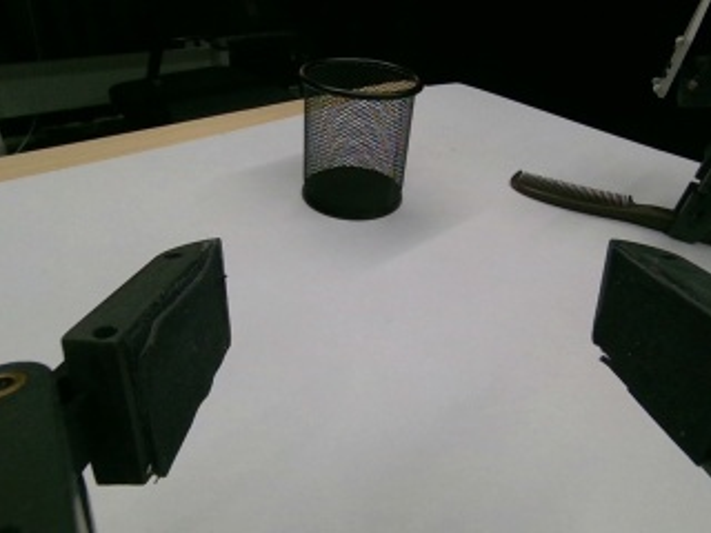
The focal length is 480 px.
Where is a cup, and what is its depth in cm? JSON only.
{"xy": [341, 123], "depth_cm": 33.1}
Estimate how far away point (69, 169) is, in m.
0.397
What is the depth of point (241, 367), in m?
0.248
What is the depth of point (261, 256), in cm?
32.5
